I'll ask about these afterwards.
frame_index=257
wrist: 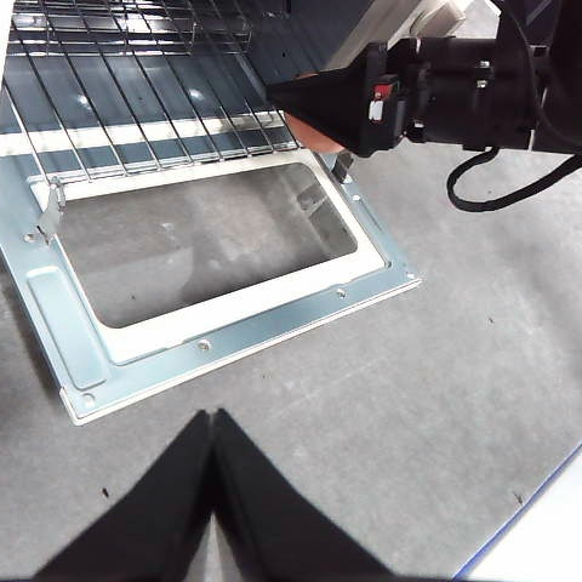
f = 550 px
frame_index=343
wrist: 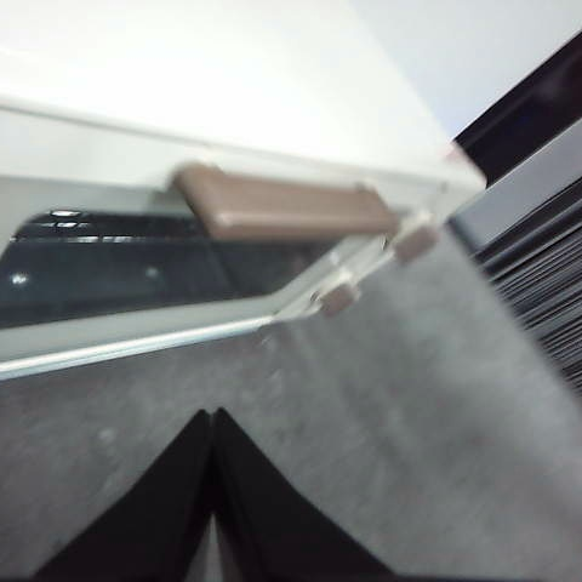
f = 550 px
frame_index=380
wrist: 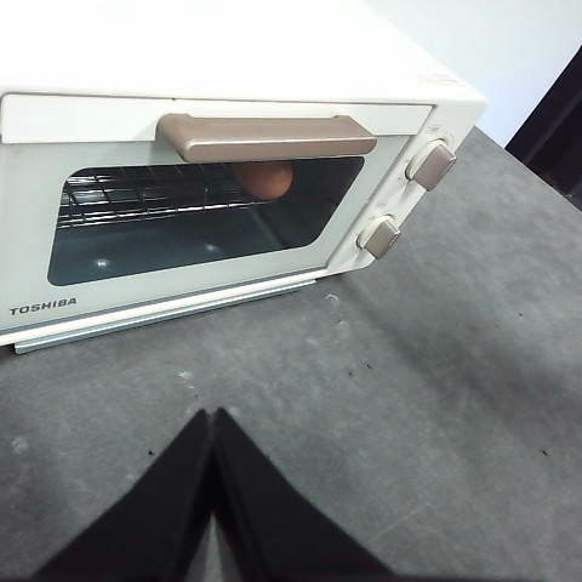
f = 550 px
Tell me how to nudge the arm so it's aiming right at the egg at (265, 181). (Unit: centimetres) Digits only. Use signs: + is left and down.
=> (-3.3, -1.2)
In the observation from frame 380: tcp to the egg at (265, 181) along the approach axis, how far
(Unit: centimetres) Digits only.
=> 26.2
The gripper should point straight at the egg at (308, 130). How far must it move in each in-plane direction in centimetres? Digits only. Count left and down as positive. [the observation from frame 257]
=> (-6.8, -4.1)
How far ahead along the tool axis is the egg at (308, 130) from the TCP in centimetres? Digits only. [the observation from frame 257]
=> 30.7
